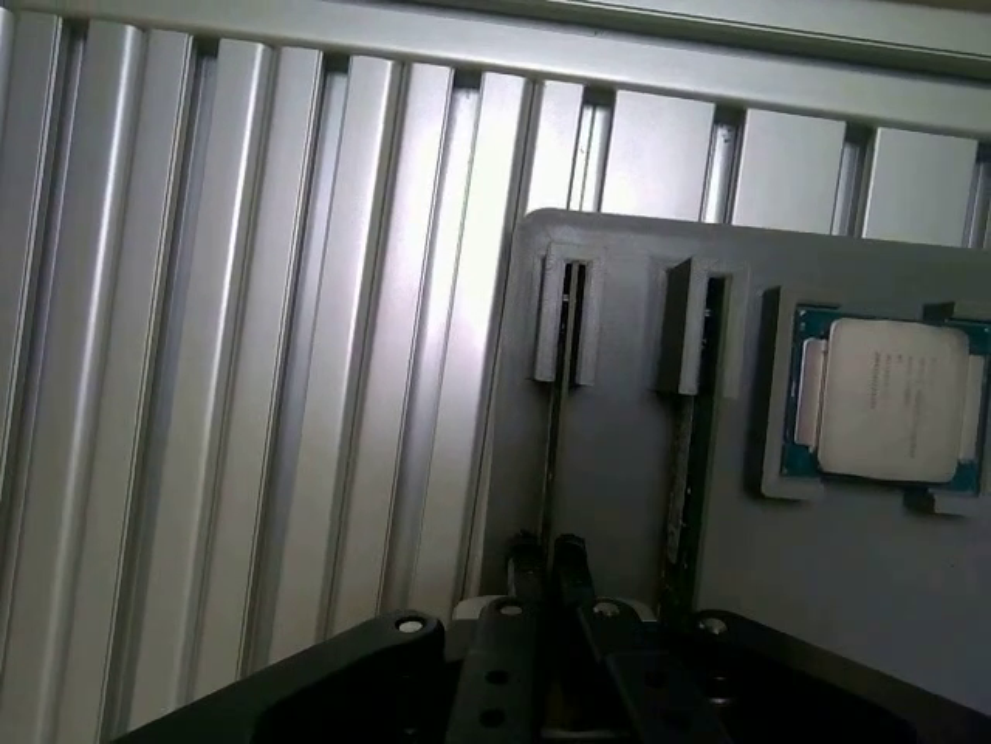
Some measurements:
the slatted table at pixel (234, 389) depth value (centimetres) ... 18.6
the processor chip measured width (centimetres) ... 4.1
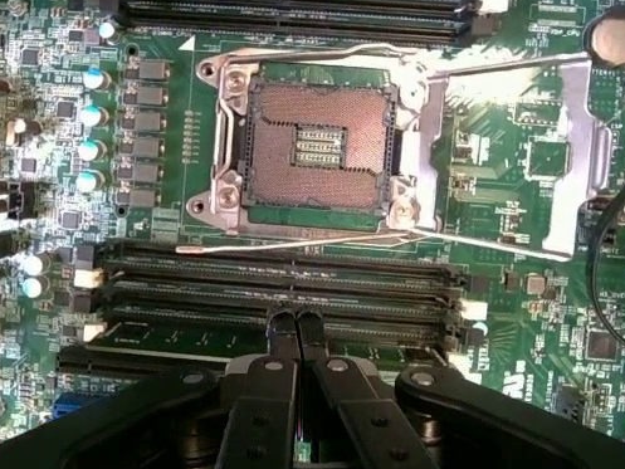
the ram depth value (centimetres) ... 18.5
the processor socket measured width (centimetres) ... 5.9
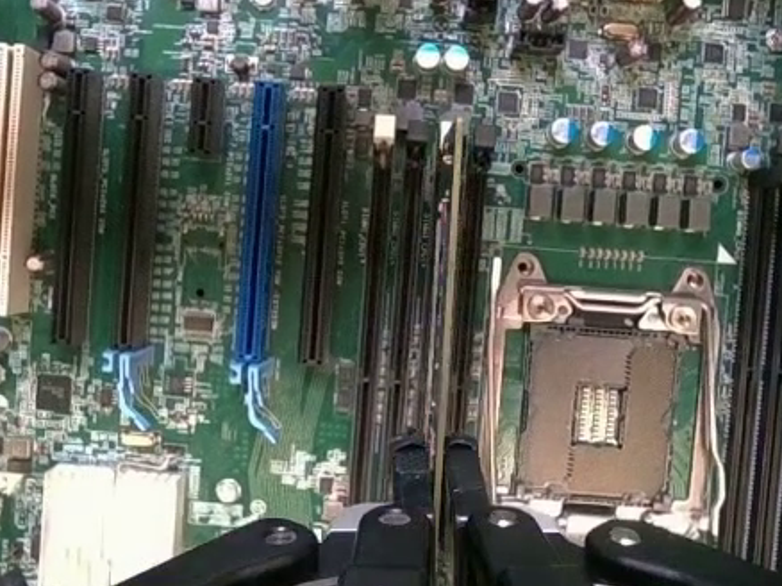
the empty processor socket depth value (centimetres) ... 23.2
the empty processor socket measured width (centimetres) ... 4.7
